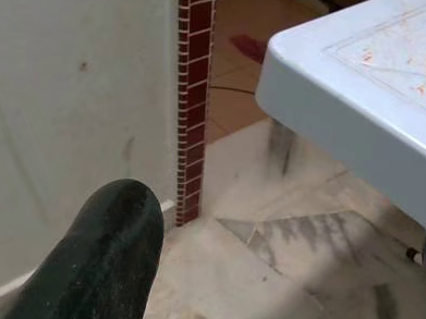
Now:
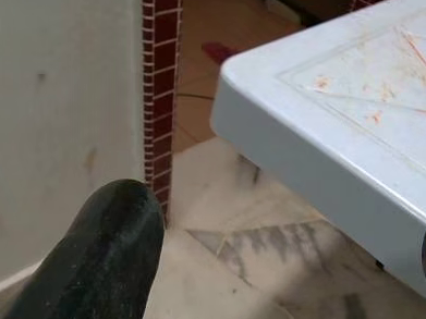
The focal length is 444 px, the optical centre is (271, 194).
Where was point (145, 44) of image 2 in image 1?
[180, 33]
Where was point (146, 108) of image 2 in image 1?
[180, 97]
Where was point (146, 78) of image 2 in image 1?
[181, 68]
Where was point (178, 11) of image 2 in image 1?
[212, 1]
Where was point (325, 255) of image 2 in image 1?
[355, 245]
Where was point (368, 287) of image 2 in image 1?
[399, 278]
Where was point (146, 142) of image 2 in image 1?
[180, 131]
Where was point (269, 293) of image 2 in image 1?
[299, 282]
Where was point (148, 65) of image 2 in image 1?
[183, 55]
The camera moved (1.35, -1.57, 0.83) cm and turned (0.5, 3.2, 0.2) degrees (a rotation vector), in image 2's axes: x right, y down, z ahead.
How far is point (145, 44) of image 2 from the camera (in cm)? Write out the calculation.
Same point in image 1: (180, 33)
Lens distortion: small
With the camera's turn undone = (180, 33) rotated by (-0.5, -3.2, -0.2) degrees = (154, 36)
Shift in x = 154 − 145 = 9 px, too small to triangulate
Depth by eye ≈ 69.3 cm
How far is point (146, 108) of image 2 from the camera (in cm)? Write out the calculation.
Same point in image 1: (180, 97)
Lens distortion: small
With the camera's turn undone = (180, 97) rotated by (-0.5, -3.2, -0.2) degrees = (154, 100)
Shift in x = 154 − 146 = 8 px, too small to triangulate
Depth by eye ≈ 78.3 cm
